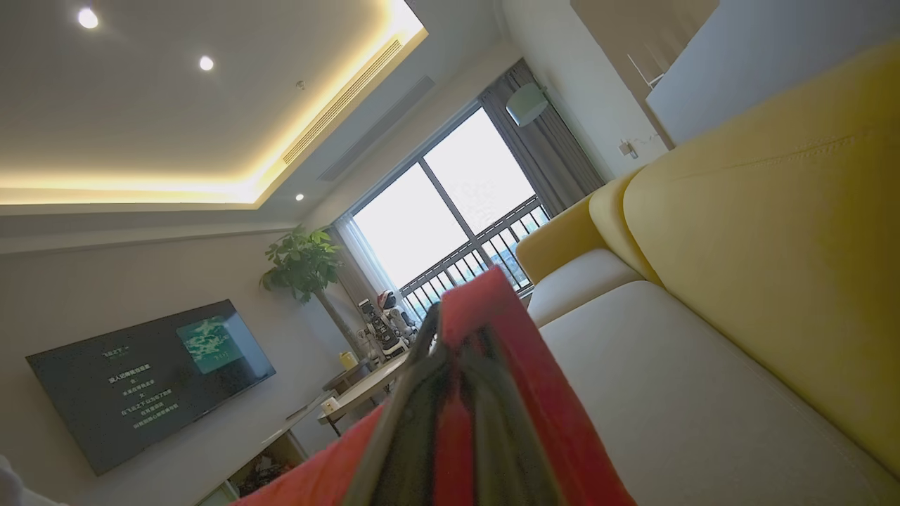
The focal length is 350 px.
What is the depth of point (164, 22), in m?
1.701
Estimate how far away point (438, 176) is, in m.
3.956
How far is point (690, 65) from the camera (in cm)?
93.8
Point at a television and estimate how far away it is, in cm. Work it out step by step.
Location: (151, 382)
Edges: (128, 327), (186, 426)
Size in the image = √((186 − 128)² + (426 − 327)²) = 115 px
Real size ≈ 72.4 cm
Distance from the camera = focal length × real size ÷ size in the image = 350 × 72.4 ÷ 115 = 220.3 cm
